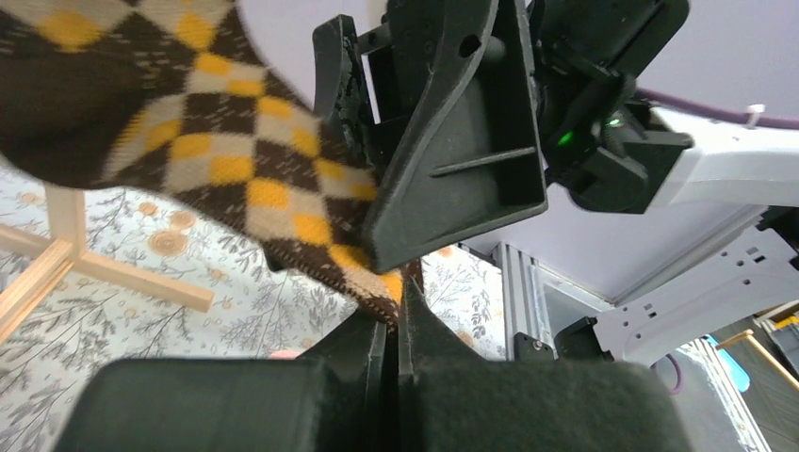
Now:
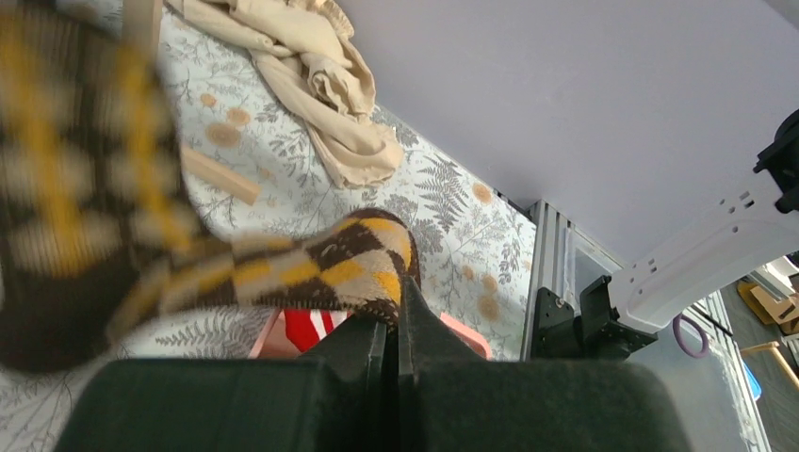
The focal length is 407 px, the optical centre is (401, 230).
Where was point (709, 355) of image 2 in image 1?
[692, 365]
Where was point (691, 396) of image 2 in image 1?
[683, 412]
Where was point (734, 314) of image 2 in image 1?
hidden
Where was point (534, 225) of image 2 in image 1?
[499, 269]
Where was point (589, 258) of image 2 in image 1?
[558, 291]
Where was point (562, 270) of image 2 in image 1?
[534, 310]
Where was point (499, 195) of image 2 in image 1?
[460, 246]
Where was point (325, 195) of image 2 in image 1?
[283, 284]
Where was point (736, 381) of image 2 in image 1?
[722, 386]
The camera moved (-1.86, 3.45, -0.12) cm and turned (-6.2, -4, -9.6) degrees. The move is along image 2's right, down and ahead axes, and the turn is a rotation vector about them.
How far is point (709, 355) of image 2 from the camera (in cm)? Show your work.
Same point in image 1: (692, 365)
Lens distortion: small
Corrected for the turn = (692, 365) rotated by (6.2, 4, 9.6) degrees = (701, 372)
Shift in y = 372 − 355 = 17 px
Pixels from centre = 372 − 230 = 142 px
Depth = (focal length × move down − pixels from centre × move ahead) ÷ shift = (407 × 3.45 − 142 × (-0.12)) ÷ 17 = (1404.15 − (-17.04)) ÷ 17 = 1421.19 ÷ 17 = 83.6 cm
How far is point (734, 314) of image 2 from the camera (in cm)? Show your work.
Same point in image 1: hidden, so can't triangulate
Estimated depth ≈ 301.7 cm
